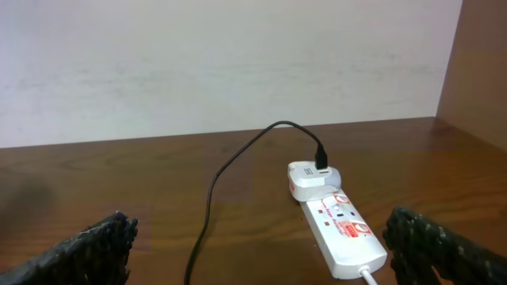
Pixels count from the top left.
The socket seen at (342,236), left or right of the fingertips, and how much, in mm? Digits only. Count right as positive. 105
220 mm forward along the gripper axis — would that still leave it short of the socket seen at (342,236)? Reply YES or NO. NO
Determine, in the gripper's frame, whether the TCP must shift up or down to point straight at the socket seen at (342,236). down
